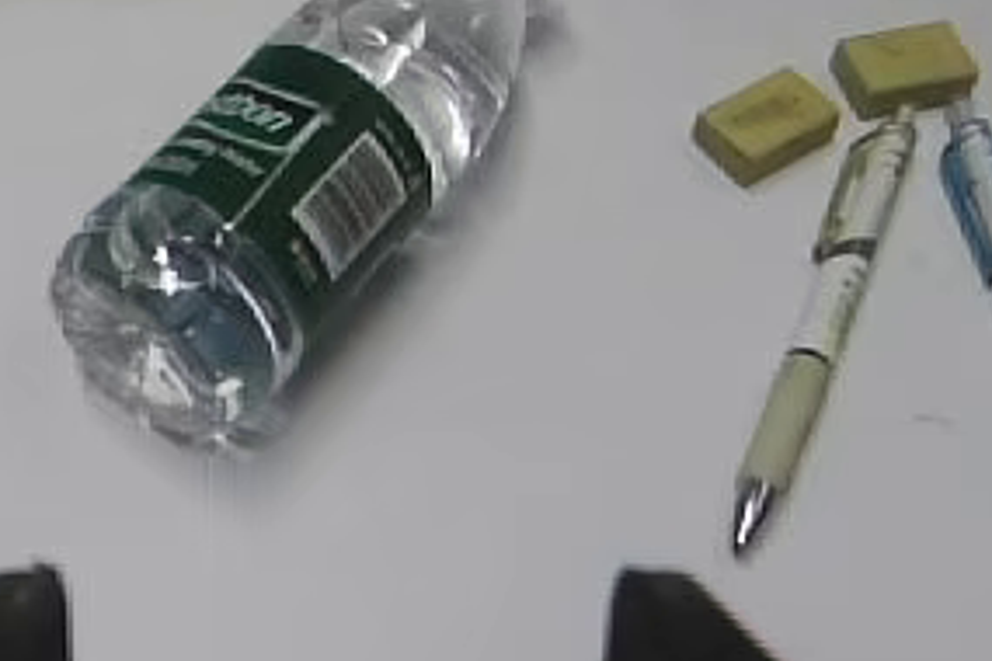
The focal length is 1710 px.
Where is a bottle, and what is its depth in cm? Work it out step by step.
Pixel: (301, 182)
Edge pixels: (219, 89), (417, 242)
Size in pixels = √((417 - 219)² + (242 - 89)²) = 250 px
Physical size ≈ 6.1 cm
Depth = focal length · physical size / size in pixels = 1710 · 6.1 / 250 = 41.7 cm
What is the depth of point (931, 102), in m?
0.46
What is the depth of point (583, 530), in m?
0.39
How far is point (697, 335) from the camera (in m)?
0.42
